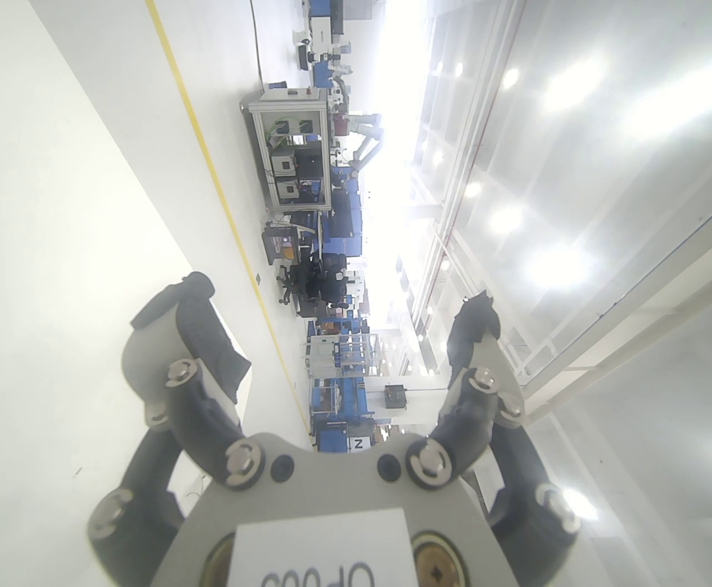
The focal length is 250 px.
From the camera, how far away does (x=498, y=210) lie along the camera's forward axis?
14.497 ft

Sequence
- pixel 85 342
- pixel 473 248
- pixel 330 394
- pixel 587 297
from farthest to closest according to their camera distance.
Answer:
pixel 330 394
pixel 473 248
pixel 587 297
pixel 85 342

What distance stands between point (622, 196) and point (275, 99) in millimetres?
4006

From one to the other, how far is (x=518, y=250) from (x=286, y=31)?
17.726 ft

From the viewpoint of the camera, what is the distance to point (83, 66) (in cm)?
102.9

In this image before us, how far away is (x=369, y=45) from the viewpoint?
4.437m

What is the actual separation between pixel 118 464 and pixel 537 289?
511.7cm

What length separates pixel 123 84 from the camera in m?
1.220

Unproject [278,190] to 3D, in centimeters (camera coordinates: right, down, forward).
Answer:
(-86.1, -135.5, 332.7)

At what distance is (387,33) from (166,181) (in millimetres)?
5208

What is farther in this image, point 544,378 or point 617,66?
point 544,378

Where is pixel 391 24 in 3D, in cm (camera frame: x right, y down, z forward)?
(86.1, -466.9, 432.3)

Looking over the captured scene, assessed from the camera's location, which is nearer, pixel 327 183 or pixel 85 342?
pixel 85 342

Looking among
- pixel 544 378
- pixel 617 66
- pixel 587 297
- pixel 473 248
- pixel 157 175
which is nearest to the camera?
pixel 157 175

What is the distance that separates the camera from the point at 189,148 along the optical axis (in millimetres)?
1732

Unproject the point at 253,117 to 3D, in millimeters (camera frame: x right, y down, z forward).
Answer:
(-994, -1950, 2766)

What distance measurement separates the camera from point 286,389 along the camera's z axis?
4039 millimetres

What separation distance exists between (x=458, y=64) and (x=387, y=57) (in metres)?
1.267

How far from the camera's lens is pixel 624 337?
10.840ft

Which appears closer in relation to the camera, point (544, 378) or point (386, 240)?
point (544, 378)

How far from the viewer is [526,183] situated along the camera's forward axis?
379.1 centimetres

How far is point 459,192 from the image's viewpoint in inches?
199.75

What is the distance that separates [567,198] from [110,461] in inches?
184.02
